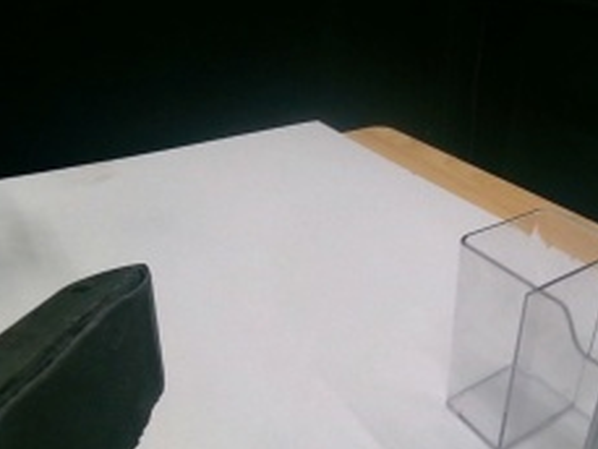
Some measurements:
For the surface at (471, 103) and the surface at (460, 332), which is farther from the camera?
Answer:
The surface at (471, 103)
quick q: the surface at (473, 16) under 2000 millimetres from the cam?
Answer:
Yep
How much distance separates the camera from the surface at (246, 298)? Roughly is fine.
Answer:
Approximately 393 millimetres
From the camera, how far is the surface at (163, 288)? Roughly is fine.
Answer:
Approximately 412 millimetres
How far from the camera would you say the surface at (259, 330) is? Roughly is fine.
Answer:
Approximately 363 millimetres
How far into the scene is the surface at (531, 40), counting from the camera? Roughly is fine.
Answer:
Approximately 1422 millimetres
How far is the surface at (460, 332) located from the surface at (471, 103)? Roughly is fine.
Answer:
Approximately 1363 millimetres
